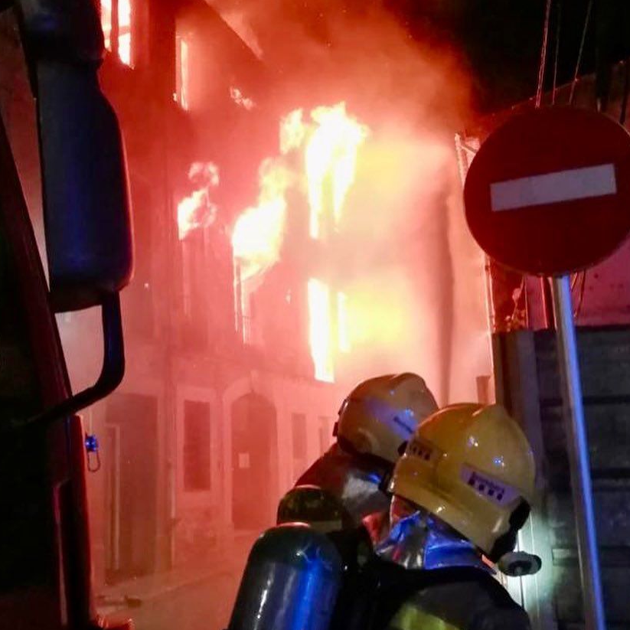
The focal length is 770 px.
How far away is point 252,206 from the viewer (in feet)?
74.0

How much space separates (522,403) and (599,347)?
0.36 m

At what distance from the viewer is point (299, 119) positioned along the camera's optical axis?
26.3 metres

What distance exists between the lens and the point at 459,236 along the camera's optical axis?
23.6 meters

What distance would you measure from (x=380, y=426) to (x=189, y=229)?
51.7 feet

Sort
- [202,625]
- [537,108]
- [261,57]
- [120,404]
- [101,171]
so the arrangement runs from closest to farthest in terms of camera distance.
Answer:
[101,171], [537,108], [202,625], [120,404], [261,57]

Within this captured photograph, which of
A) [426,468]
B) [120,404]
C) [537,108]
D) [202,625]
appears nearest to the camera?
[426,468]

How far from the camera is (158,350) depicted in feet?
53.0

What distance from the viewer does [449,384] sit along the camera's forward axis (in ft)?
96.6

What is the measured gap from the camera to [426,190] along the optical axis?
87.4 feet

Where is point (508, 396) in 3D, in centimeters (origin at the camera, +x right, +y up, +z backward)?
(72, -30, -289)

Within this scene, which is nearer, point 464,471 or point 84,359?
point 464,471

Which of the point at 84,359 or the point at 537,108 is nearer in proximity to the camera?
the point at 537,108

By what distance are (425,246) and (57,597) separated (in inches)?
1089

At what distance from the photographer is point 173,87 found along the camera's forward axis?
18472 millimetres

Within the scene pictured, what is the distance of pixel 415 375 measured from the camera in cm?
362

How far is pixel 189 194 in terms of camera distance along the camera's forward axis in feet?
61.5

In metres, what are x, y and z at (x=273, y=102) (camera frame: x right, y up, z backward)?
(-1.33, 6.83, -24.91)

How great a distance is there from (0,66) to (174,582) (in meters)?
11.4

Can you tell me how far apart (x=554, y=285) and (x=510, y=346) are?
496 millimetres

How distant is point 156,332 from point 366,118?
14.2 meters

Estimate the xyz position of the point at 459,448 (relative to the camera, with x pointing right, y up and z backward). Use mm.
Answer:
(384, -356, -2047)

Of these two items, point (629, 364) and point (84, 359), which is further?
point (84, 359)
